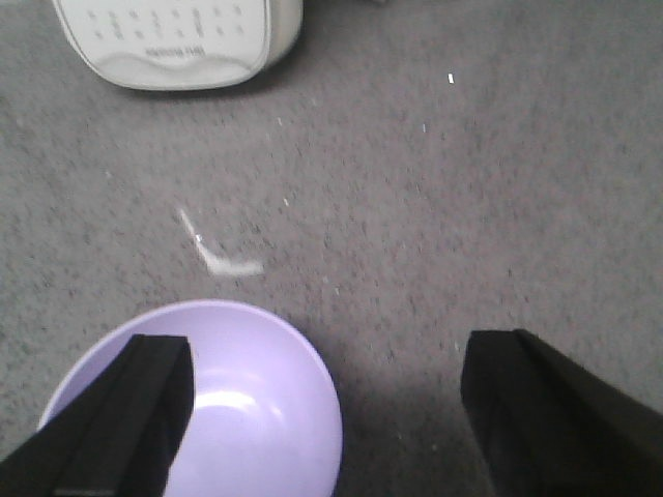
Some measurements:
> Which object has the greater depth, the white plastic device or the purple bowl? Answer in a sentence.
Seen from the camera, of the white plastic device and the purple bowl the further one is the white plastic device.
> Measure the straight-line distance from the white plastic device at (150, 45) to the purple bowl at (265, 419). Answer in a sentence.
The distance separating the white plastic device at (150, 45) and the purple bowl at (265, 419) is roughly 0.292 m.
